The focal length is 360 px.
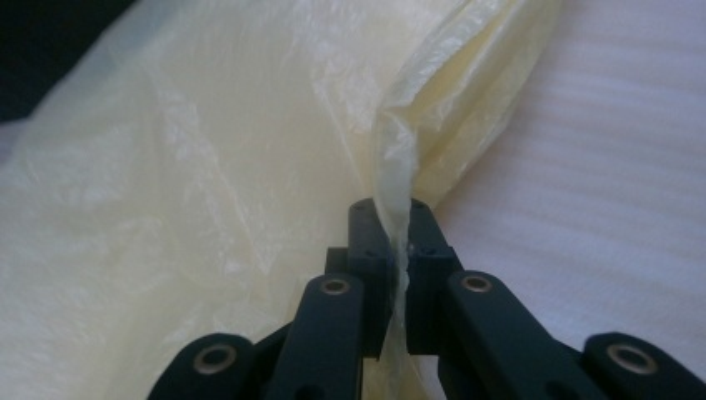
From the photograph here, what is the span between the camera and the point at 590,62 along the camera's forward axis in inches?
6.41

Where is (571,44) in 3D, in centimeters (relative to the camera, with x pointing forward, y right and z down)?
(16.9, 10.3, -7.3)

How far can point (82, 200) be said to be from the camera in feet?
0.533

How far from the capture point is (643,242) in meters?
0.126

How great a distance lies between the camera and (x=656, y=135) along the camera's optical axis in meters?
0.143

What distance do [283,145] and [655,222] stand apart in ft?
0.465

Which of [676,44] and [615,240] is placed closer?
[615,240]

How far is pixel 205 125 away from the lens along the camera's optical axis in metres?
0.163

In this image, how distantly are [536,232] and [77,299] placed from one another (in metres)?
0.174

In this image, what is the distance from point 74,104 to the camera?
0.188 meters

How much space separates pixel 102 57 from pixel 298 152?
0.145 m

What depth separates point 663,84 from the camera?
15.3cm

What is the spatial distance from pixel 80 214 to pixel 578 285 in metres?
0.203

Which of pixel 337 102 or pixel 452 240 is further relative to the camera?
pixel 337 102

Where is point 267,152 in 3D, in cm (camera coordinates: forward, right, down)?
(15.1, -3.5, -2.0)

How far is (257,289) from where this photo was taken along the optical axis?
11.2cm

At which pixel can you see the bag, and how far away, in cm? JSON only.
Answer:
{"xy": [207, 207], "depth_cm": 13.6}

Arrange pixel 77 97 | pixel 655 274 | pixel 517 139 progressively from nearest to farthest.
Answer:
1. pixel 655 274
2. pixel 517 139
3. pixel 77 97
